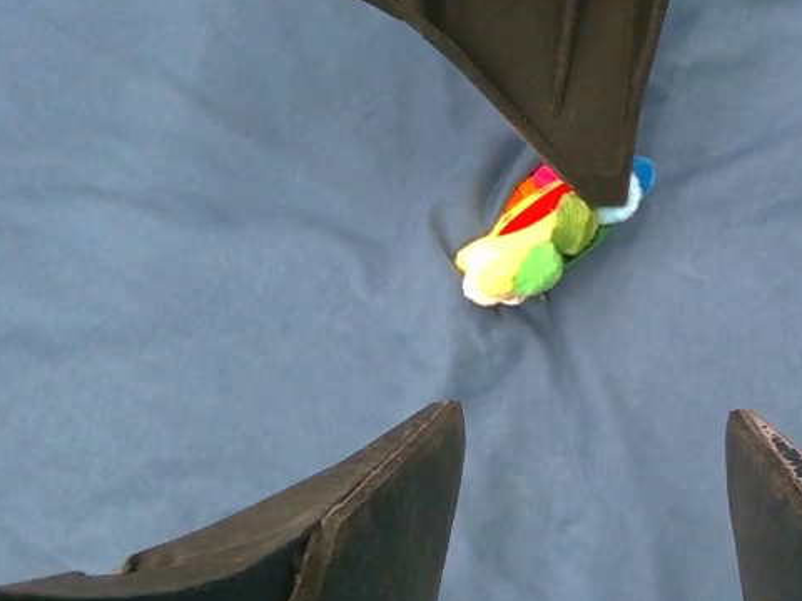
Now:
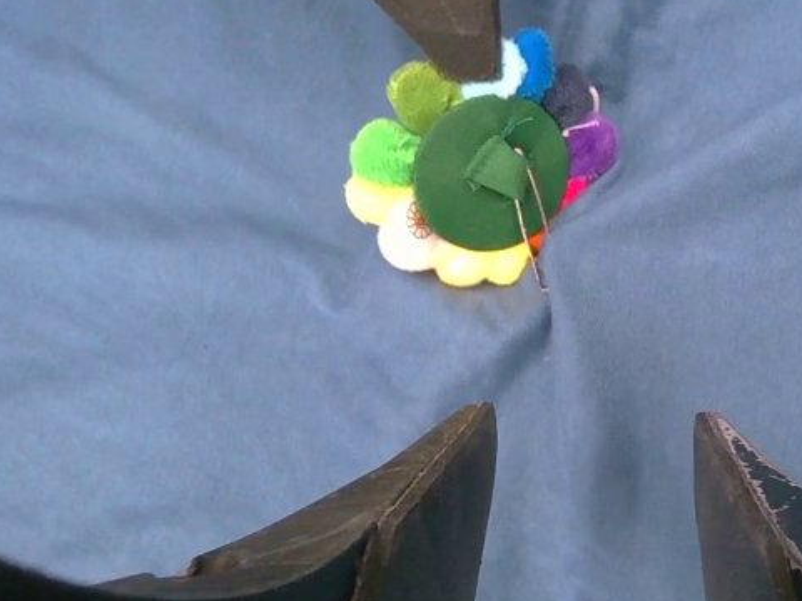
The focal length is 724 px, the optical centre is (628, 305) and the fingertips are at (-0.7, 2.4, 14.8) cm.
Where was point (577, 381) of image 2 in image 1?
[581, 365]
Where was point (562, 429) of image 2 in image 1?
[563, 407]
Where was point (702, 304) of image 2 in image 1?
[690, 311]
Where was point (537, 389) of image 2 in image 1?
[544, 370]
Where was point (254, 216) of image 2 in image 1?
[307, 213]
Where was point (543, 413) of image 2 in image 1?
[545, 392]
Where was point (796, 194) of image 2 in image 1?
[763, 231]
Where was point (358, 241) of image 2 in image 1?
[395, 238]
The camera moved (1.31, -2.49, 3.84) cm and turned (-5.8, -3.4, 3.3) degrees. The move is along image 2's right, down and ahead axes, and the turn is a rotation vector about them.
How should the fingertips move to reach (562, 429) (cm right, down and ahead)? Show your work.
Match in image 1: (563, 407)
Lens distortion: small
Corrected for the turn = (563, 407) rotated by (5.8, 3.4, -3.3) degrees = (610, 335)
Shift in y = 335 − 429 = -94 px
Pixels from centre = 335 − 305 = 30 px
Depth = (focal length × move down − pixels from centre × move ahead) ÷ shift = (724 × (-2.49) − 30 × 3.84) ÷ (-94) = (-1802.76 − 115.2) ÷ (-94) = -1917.96 ÷ (-94) = 20.4 cm
Right of the camera = (x − centre x) × depth ÷ focal length = (562 − 628) × 20.4 ÷ 724 = -1.9 cm
Down from the camera = (y − centre y) × depth ÷ focal length = (429 − 305) × 20.4 ÷ 724 = 3.5 cm
Offset = (right, down, depth) − fingertips = (-1.9, 3.5, 20.4) − (-0.7, 2.4, 14.8) = (-1.2, 1.1, 5.6) cm
Would closing now pinch that exact spot? no
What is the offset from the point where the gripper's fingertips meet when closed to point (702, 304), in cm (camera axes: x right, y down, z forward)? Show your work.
Match in image 1: (690, 311)
Lens distortion: small
Corrected for the turn = (690, 311) rotated by (5.8, 3.4, -3.3) degrees = (732, 232)
Shift in y = 232 − 304 = -72 px
Pixels from centre = 232 − 305 = -73 px
Depth = (focal length × move down − pixels from centre × move ahead) ÷ shift = (724 × (-2.49) − (-73) × 3.84) ÷ (-72) = (-1802.76 − (-280.32)) ÷ (-72) = -1522.44 ÷ (-72) = 21.1 cm
Right of the camera = (x − centre x) × depth ÷ focal length = (702 − 628) × 21.1 ÷ 724 = 2.2 cm
Down from the camera = (y − centre y) × depth ÷ focal length = (304 − 305) × 21.1 ÷ 724 = 0.0 cm
Offset = (right, down, depth) − fingertips = (2.2, 0.0, 21.1) − (-0.7, 2.4, 14.8) = (2.9, -2.4, 6.3) cm
Would closing now pinch that exact spot? no
